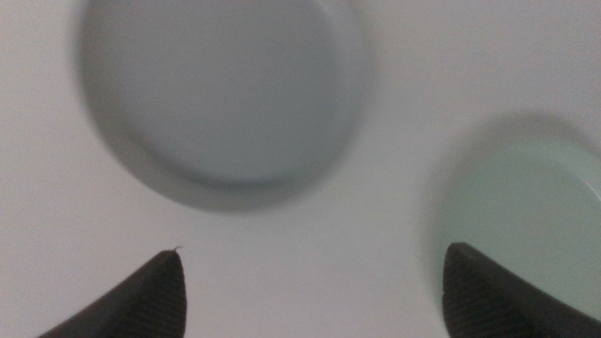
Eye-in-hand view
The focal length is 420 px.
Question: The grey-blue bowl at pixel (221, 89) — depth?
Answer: I'd estimate 0.287 meters.

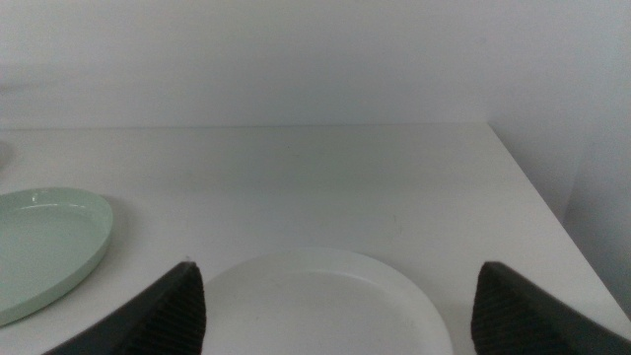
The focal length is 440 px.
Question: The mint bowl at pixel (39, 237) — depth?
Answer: I'd estimate 0.417 meters.

